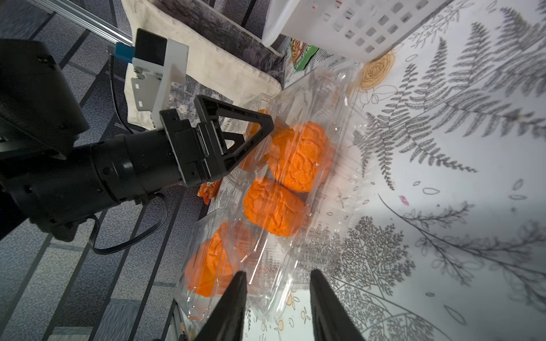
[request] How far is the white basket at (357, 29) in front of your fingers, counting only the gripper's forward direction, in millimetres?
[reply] 136 mm
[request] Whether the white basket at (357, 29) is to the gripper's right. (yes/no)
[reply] yes
